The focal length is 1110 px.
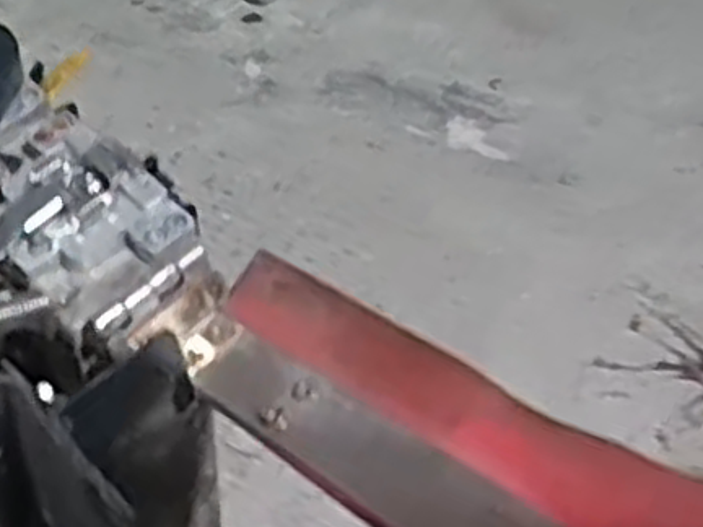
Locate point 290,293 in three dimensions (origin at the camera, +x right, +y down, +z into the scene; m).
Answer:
(-0.023, 0.011, 0.411)

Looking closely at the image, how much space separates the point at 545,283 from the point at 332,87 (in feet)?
0.906

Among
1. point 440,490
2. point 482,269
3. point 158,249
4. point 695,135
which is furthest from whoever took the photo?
point 695,135

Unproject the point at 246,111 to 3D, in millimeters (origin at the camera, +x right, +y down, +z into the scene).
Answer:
(-97, -141, 1014)

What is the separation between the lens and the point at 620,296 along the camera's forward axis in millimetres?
931

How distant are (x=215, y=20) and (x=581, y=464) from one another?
2.700 ft

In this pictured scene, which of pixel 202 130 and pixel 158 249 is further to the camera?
pixel 202 130

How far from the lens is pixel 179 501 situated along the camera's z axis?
59.4 centimetres

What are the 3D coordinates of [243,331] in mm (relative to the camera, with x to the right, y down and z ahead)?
(-41, 25, 411)

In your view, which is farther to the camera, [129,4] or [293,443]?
[129,4]

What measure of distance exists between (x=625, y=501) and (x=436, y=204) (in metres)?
0.654

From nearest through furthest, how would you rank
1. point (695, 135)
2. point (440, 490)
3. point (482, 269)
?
1. point (440, 490)
2. point (482, 269)
3. point (695, 135)

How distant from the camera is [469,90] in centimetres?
105.2

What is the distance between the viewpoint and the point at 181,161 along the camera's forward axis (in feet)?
3.149

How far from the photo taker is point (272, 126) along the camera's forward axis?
1007mm

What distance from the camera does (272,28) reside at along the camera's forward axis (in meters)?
1.070

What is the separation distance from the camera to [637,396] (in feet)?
2.870

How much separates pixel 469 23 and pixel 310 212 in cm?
28.2

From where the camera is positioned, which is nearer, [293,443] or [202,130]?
[293,443]

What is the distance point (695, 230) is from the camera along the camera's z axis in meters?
0.976

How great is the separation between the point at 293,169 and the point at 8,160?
53.7 centimetres

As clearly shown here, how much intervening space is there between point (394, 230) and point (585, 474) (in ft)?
2.017

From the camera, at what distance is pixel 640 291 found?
3.069 feet
